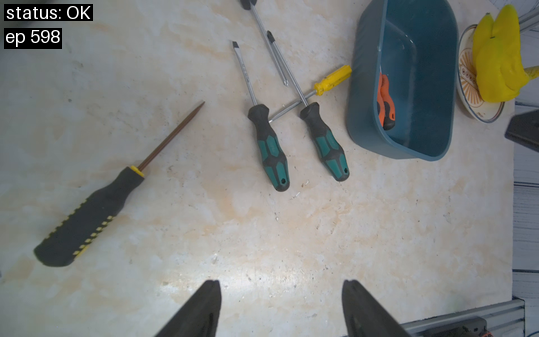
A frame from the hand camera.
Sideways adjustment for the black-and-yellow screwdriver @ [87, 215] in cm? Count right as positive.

-16.0

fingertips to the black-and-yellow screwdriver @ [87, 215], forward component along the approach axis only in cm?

6.7

